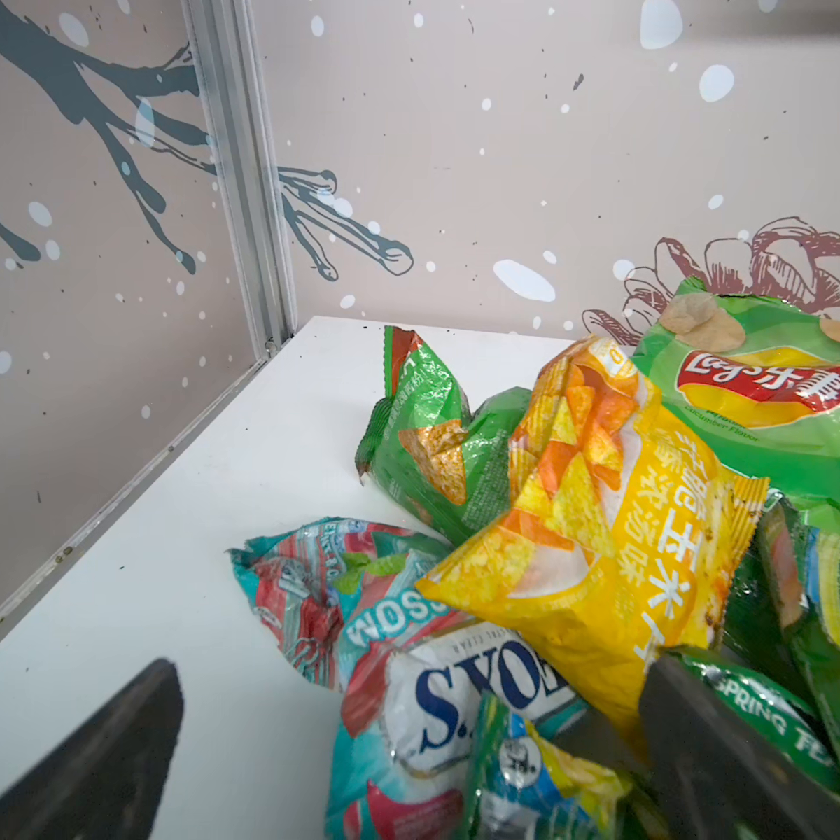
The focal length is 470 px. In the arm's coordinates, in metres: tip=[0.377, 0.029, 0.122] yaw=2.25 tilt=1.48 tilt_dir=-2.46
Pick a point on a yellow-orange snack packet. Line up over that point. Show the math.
Yellow-orange snack packet: pixel (610, 555)
Where the gripper would land: (407, 798)
Gap right in the image ≈ 0.068 m
Gap up in the image ≈ 0.056 m
Image right, in the arm's axes = (cos(yaw), sin(yaw)) = (cos(2.25), sin(2.25)) = (-0.628, 0.778)
Image up, in the arm's axes = (-sin(yaw), cos(yaw)) = (-0.778, -0.628)
Move = gap right × image right + gap up × image up = 0.068 × (-0.628, 0.778) + 0.056 × (-0.778, -0.628) = (-0.086, 0.018) m
Target = tip + move = (0.377, 0.029) + (-0.086, 0.018) = (0.291, 0.047) m
Distance to move = √((-0.086)² + 0.018²) = 0.088 m
Lined up before the move (within 0.02 m)? 0.088 ≥ 0.02, so no
